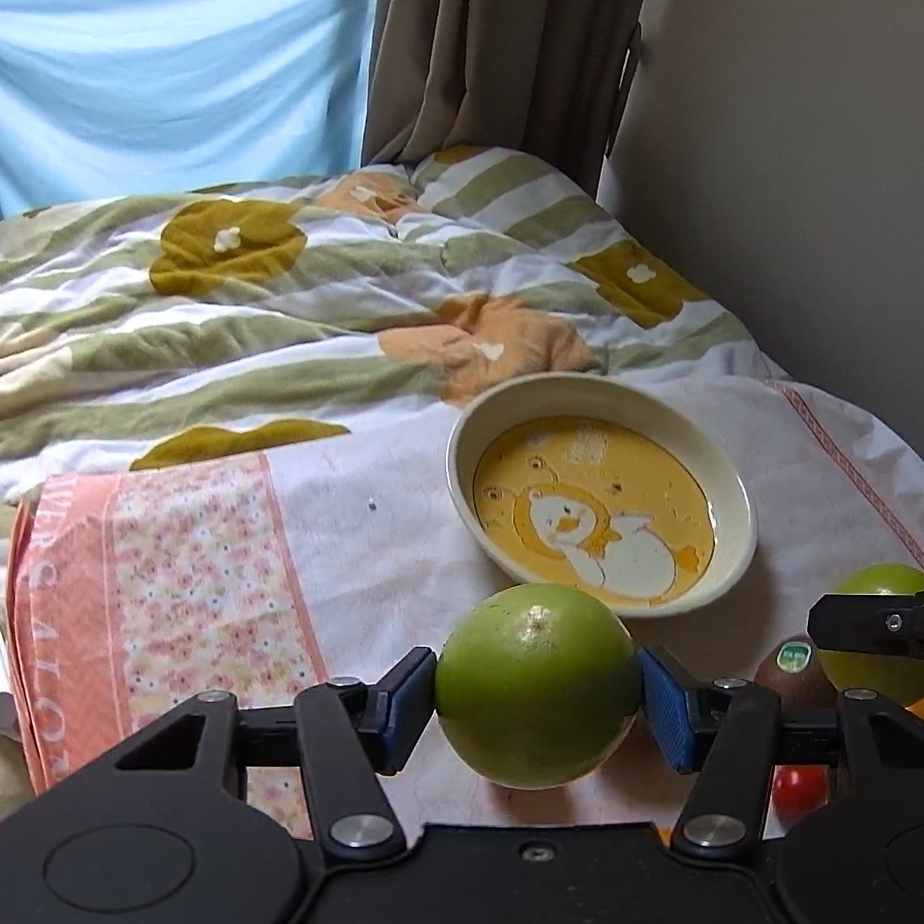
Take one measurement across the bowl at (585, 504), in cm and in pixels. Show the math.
Actual size ≈ 19.8 cm
Edge pixels: (449, 440), (755, 545)
Size in pixels = √((755 − 449)² + (545 − 440)²) = 324 px
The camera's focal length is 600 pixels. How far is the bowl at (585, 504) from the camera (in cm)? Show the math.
Distance from the camera = focal length × actual size / size in pixels = 600 × 19.8 / 324 = 36.7 cm
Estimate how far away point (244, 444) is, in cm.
59.0
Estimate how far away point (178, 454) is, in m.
0.571
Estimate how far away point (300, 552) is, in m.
0.324
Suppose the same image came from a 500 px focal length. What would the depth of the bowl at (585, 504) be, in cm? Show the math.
Distance from the camera = focal length × actual size / size in pixels = 500 × 19.8 / 324 = 30.6 cm
